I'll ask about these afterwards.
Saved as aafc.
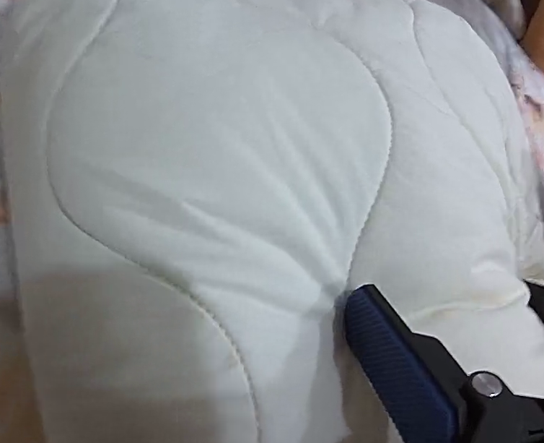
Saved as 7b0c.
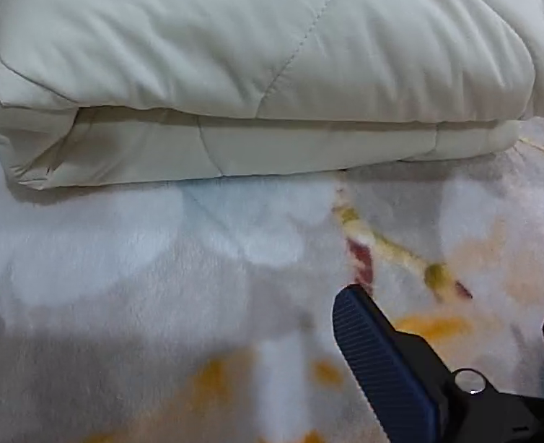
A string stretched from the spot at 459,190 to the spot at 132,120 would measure 15 cm.
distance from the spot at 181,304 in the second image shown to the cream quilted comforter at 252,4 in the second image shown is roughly 9 cm
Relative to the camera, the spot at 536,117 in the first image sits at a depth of 46 cm.
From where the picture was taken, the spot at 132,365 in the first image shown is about 10 cm away.
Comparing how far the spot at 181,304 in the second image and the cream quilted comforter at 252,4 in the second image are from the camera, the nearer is the cream quilted comforter at 252,4 in the second image.
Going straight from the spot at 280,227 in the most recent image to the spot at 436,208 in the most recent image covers 7 cm.
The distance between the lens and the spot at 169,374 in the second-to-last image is 10 cm.
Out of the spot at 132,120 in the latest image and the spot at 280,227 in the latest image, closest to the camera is the spot at 132,120 in the latest image.
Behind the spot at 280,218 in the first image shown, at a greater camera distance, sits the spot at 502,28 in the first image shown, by 40 cm.
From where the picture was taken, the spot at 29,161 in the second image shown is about 13 cm away.
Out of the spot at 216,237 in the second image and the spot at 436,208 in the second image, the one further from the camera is the spot at 436,208 in the second image.
